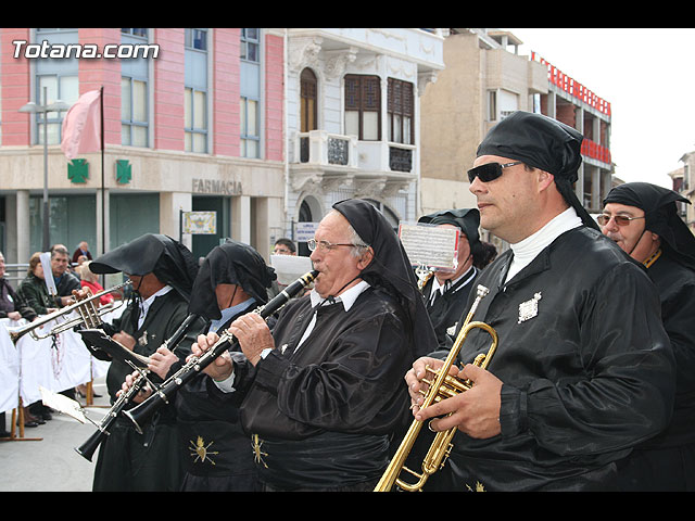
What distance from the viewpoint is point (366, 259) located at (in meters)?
3.54

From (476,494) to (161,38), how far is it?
2163cm

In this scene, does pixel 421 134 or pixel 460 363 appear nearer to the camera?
pixel 460 363

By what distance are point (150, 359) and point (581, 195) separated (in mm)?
48661

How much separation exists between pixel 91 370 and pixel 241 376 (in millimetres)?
7208

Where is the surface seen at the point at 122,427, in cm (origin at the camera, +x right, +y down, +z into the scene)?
(-141, 104, 489)

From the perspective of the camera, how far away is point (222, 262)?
15.5ft

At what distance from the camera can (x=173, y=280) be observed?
5340 millimetres

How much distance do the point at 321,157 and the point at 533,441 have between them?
23007mm

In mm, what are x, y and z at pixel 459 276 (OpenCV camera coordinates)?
(832, 117, 5801)

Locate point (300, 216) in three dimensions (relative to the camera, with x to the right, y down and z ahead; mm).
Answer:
(-1590, -1480, 26359)

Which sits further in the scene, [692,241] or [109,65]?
[109,65]

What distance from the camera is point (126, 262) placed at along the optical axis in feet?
17.4

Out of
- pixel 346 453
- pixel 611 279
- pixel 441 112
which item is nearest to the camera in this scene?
pixel 611 279

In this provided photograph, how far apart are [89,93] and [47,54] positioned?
2.24 metres

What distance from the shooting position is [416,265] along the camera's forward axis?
5.75 metres

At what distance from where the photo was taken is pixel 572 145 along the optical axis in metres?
2.69

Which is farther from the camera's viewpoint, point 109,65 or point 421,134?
point 421,134

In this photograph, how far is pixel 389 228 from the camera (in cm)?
358

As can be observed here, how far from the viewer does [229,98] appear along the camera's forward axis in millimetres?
24078

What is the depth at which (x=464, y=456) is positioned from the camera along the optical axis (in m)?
2.74

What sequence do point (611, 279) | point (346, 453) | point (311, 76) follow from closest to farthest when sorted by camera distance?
point (611, 279) < point (346, 453) < point (311, 76)

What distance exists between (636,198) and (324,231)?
5.58ft
